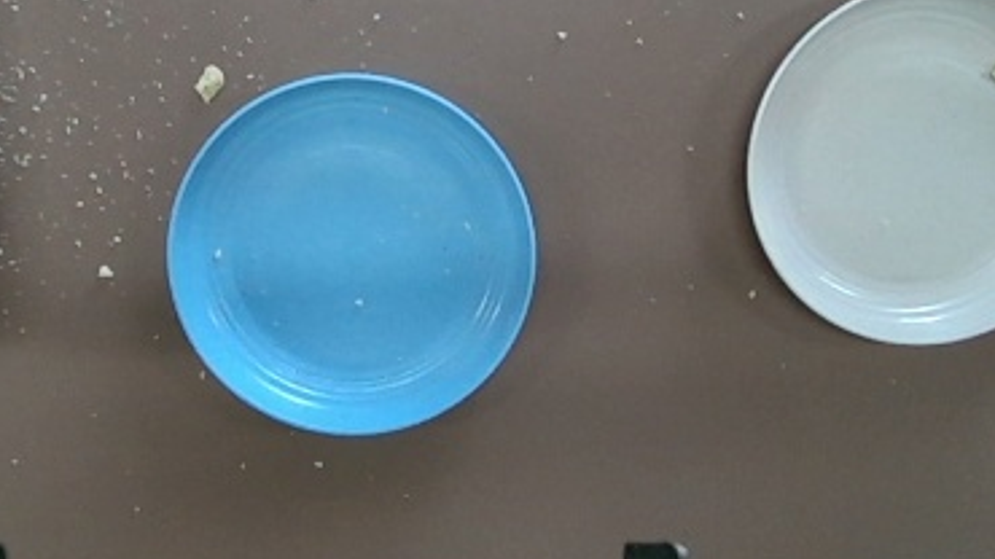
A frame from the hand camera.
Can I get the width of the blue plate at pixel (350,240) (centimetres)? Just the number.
19.7
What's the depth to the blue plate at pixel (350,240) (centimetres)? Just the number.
57.8
